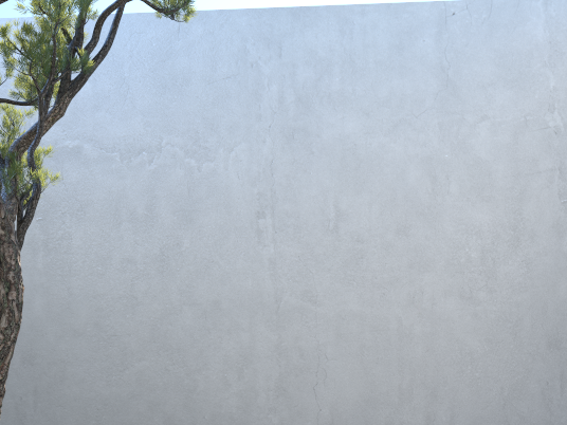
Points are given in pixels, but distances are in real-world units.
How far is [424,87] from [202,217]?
158cm

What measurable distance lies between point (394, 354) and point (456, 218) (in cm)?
91

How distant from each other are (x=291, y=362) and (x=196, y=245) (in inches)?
36.3

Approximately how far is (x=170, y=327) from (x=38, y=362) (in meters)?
0.84

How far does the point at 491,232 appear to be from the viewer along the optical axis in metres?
5.74

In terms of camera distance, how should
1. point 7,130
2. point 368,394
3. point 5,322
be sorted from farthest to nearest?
point 368,394 → point 7,130 → point 5,322

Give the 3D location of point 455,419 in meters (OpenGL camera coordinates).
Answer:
(1.04, -1.25, -5.60)

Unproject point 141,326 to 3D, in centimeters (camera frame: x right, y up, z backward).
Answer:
(-87, -70, -568)

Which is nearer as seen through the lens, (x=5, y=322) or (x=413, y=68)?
(x=5, y=322)

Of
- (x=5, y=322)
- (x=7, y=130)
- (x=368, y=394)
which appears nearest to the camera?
(x=5, y=322)

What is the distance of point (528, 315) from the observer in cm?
567

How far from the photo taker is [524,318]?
5674 mm

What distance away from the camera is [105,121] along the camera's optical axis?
584 centimetres

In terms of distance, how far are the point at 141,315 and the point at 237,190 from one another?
967 millimetres

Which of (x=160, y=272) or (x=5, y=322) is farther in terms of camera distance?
(x=160, y=272)

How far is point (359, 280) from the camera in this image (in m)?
5.71

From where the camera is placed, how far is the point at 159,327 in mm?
5683

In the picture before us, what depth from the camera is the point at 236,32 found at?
5899 millimetres

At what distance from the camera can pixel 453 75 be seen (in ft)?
19.2

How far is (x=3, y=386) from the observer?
8.98 feet

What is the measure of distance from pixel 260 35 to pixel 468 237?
178 cm

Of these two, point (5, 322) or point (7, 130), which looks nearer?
point (5, 322)

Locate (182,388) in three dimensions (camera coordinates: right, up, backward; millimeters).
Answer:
(-618, -1074, -5635)
